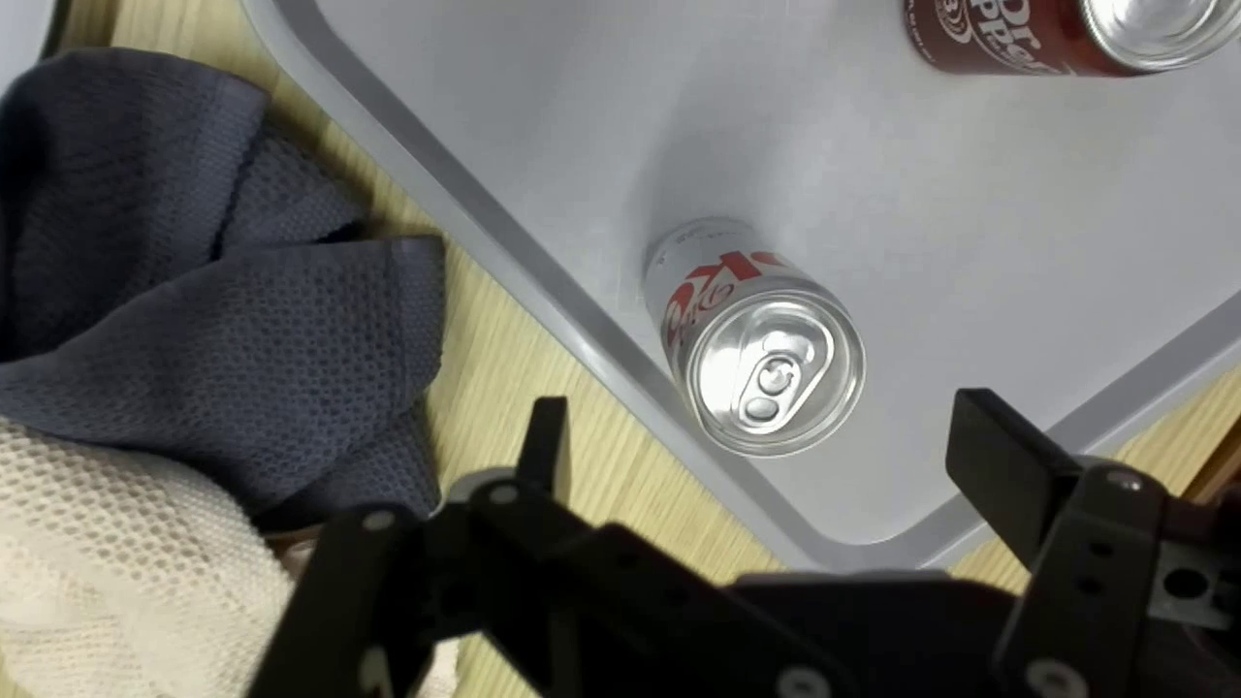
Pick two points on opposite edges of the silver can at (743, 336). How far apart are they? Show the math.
True size ≈ 5.2 cm
Edge pixels: (672, 374), (829, 293)
Size in the image = √((829 - 672)² + (374 - 293)²) = 177 px
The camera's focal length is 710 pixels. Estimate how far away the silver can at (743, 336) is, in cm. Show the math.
Depth = focal length · true size / size in the image = 710 · 5.2 / 177 = 20.9 cm
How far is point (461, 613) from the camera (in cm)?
11.1
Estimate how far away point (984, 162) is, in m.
0.30
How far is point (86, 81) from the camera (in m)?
0.24
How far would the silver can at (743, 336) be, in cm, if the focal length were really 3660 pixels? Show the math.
Depth = focal length · true size / size in the image = 3660 · 5.2 / 177 = 107.5 cm
